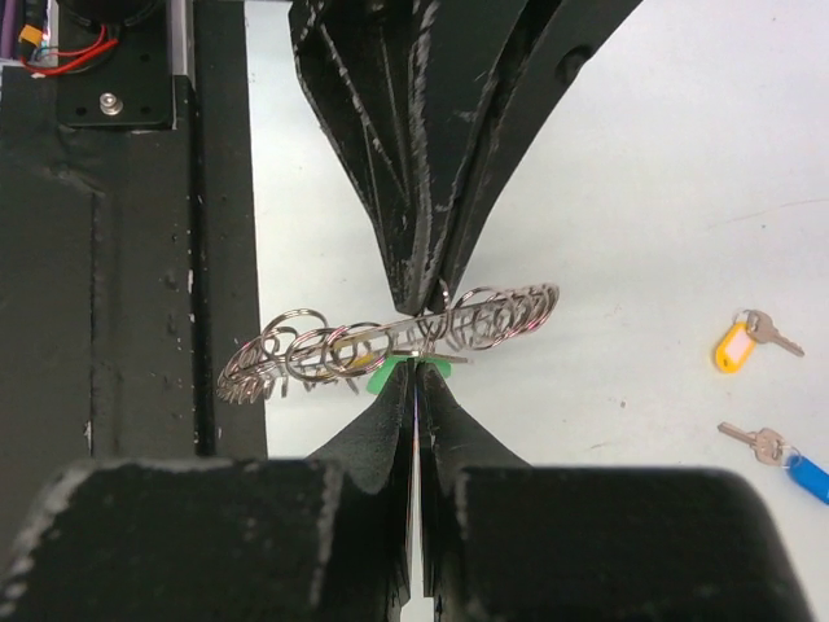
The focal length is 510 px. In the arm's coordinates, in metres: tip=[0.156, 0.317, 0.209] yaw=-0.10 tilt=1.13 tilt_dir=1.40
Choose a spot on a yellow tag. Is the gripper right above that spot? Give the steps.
Yellow tag: pixel (735, 346)
Spot straight below the gripper: (374, 408)
Offset right in the picture ~ 0.270 m
Offset up in the picture ~ 0.045 m
Picture right, in the arm's axes = (cos(yaw), sin(yaw)) = (cos(-0.10), sin(-0.10)) = (0.995, -0.100)
Picture up, in the arm's axes = (-sin(yaw), cos(yaw)) = (0.100, 0.995)
Move = offset right * picture right + offset up * picture up = 0.270 * (0.995, -0.100) + 0.045 * (0.100, 0.995) = (0.273, 0.018) m
New position = tip + move = (0.156, 0.317) + (0.273, 0.018) = (0.429, 0.335) m
Distance to move = sqrt(0.273**2 + 0.018**2) = 0.274 m
Lined up (within 0.02 m)? 0.274 >= 0.02, so no
